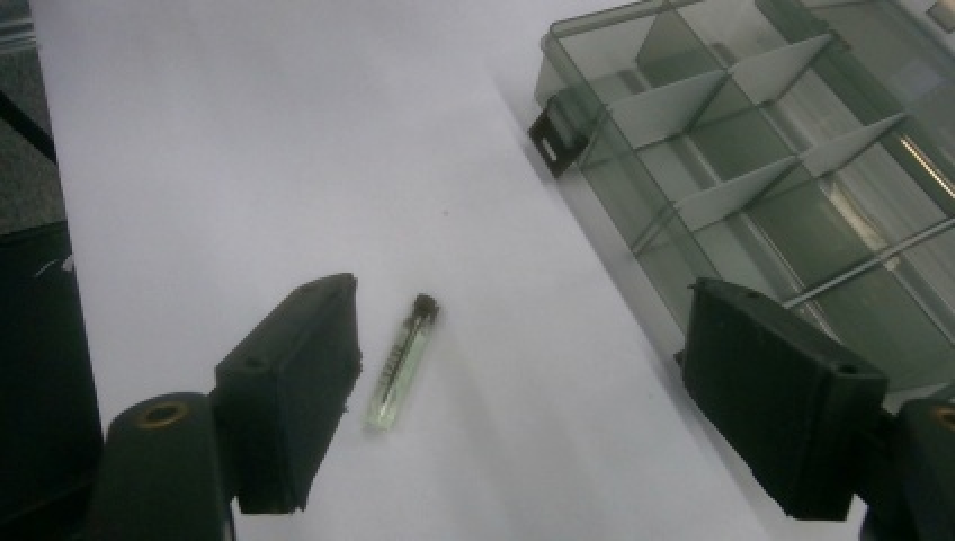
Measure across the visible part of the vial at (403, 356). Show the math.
Actual span ≈ 5.1 cm
Edges: (376, 426), (428, 296)
Span in the image = √((428 − 376)² + (426 − 296)²) = 140 px
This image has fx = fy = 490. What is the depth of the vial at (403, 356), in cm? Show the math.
Depth = focal length × actual span ÷ span in the image = 490 × 5.1 ÷ 140 = 17.9 cm
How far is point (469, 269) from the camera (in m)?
0.203
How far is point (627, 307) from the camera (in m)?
0.204
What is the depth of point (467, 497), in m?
0.169
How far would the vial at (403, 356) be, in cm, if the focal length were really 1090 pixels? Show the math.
Depth = focal length × actual span ÷ span in the image = 1090 × 5.1 ÷ 140 = 39.7 cm
